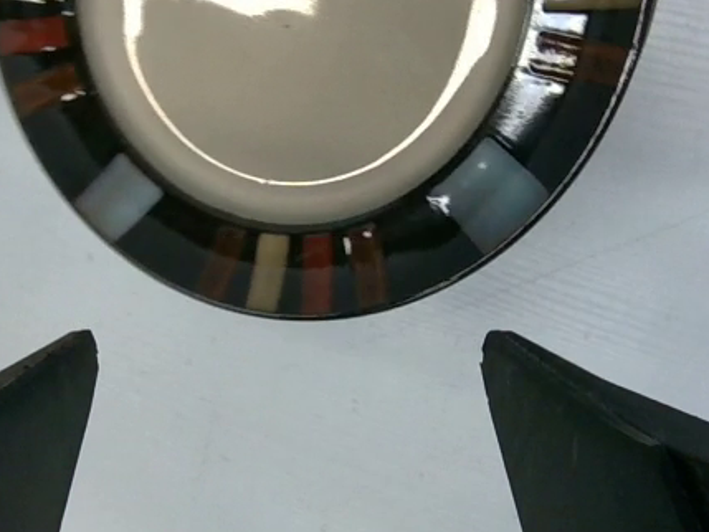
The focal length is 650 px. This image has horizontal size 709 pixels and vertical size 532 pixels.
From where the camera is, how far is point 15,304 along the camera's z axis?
349mm

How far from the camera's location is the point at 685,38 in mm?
241

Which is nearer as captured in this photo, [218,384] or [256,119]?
[256,119]

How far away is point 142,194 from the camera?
23.7 cm

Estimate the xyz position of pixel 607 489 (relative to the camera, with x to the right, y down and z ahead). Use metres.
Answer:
(0.035, 0.031, 0.095)

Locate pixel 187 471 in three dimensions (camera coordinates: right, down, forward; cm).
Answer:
(-9.3, 11.4, 35.6)

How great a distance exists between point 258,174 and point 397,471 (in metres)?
0.170

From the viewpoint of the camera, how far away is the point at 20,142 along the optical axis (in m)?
0.316

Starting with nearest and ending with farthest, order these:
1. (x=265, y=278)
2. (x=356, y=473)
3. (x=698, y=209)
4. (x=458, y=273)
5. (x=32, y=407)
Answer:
(x=32, y=407), (x=458, y=273), (x=265, y=278), (x=698, y=209), (x=356, y=473)

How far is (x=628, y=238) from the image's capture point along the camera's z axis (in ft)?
0.876

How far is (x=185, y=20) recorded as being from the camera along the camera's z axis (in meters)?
0.239

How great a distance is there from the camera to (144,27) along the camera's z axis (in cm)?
24.0

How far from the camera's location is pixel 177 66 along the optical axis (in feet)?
0.790

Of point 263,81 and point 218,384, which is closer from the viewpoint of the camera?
point 263,81

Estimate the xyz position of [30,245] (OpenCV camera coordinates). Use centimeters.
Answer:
(-17.4, -1.1, 33.4)

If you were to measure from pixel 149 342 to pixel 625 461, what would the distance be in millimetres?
285

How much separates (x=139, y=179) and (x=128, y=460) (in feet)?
0.648

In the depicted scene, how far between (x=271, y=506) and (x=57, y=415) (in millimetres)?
250

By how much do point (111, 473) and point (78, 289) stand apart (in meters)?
0.114

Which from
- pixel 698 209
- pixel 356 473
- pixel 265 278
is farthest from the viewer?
pixel 356 473

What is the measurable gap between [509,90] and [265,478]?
239mm

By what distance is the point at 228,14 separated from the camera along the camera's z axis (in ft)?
0.776
